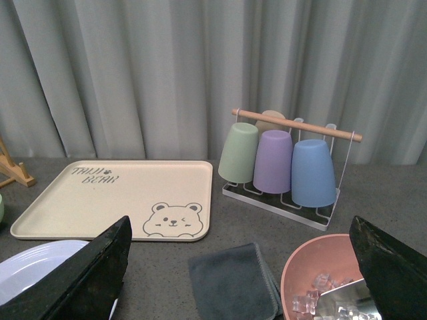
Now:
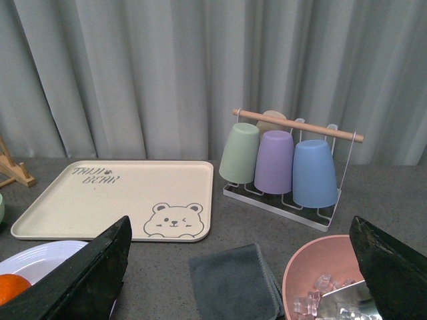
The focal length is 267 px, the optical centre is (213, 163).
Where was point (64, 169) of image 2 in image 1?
[63, 168]
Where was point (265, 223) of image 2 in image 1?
[264, 223]
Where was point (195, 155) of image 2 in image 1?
[194, 155]
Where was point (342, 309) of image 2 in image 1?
[340, 308]
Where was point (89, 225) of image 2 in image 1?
[89, 225]
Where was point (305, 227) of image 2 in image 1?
[304, 226]
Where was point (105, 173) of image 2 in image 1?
[105, 172]
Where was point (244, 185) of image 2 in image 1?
[243, 185]
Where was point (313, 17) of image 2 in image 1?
[312, 17]
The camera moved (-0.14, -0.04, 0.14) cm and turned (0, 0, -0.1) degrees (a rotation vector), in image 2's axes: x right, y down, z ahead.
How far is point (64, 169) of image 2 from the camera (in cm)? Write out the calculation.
In image 1: (63, 168)
Lens distortion: small
With the camera's turn undone = (63, 168) rotated by (0, 0, 0.1) degrees = (63, 168)
Shift in x = 63 - 64 = -1 px, too small to triangulate
Estimated depth ~ 70.6 cm
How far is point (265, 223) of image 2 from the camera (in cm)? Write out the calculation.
In image 1: (264, 223)
Lens distortion: small
With the camera's turn undone = (264, 223) rotated by (0, 0, 0.1) degrees = (264, 223)
Shift in x = 264 - 265 = -1 px, too small to triangulate
Estimated depth ~ 51.8 cm
